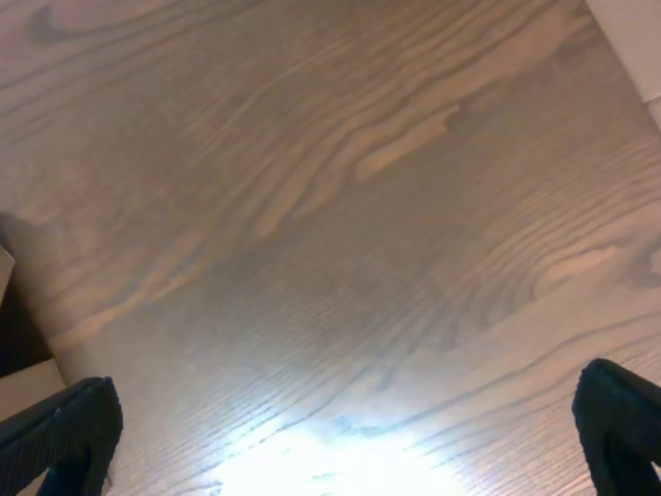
Going straight from the surface at [81, 228] to the surface at [558, 471] covers 20 inches.
In the real scene, the surface at [482, 408] and the surface at [559, 66] are separated by 13 inches, point to point.
The straight-line distance between the surface at [190, 43] and the surface at [201, 372] is 12 inches.
The surface at [482, 408] is at a depth of 17 inches.
Seen from the camera, the surface at [81, 228] lies at a depth of 16 inches.
